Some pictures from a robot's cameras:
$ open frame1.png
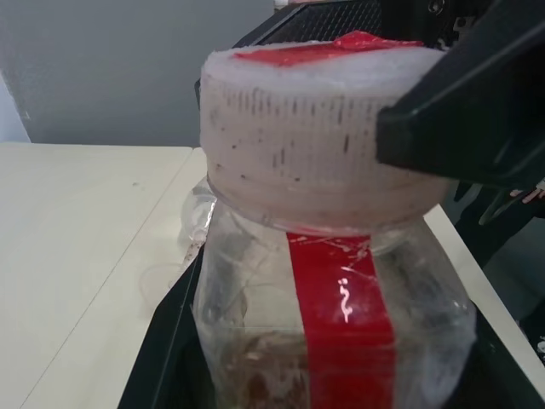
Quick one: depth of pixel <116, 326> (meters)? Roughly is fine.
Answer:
about 0.29 m
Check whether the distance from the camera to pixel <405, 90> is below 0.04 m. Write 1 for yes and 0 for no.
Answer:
0
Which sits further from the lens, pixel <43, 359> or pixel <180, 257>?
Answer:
pixel <180, 257>
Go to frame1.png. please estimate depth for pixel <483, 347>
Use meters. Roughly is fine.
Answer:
about 0.06 m
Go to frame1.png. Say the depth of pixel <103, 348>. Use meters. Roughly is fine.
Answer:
about 0.28 m
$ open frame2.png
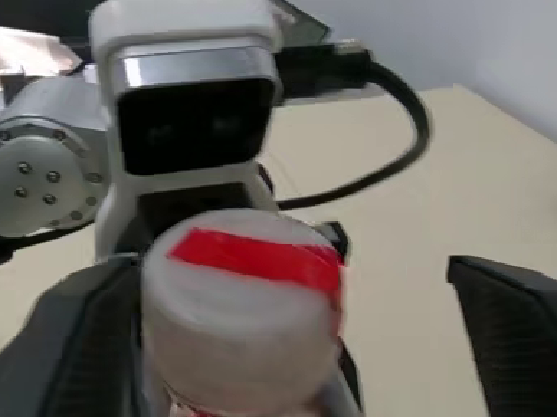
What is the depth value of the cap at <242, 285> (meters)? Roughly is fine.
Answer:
about 0.10 m
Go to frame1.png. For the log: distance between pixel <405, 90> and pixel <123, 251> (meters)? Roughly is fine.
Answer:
about 0.38 m
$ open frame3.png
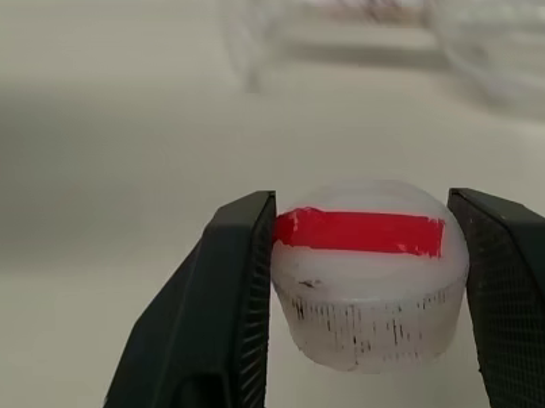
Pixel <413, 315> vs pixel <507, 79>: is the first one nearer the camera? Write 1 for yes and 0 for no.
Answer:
1
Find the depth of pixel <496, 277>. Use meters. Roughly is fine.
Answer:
about 0.08 m
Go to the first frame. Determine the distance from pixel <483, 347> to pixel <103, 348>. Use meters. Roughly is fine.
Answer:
about 0.29 m
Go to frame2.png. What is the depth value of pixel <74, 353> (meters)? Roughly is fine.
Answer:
about 0.07 m
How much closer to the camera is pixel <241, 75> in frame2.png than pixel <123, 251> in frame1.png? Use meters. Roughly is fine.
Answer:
0.24 m
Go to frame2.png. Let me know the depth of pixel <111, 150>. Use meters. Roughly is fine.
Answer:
about 0.15 m
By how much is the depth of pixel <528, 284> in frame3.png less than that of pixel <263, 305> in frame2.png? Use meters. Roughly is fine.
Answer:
0.03 m
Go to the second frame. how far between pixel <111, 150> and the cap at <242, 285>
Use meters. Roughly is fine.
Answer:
about 0.07 m
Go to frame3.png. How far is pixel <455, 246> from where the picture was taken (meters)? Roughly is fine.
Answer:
about 0.08 m
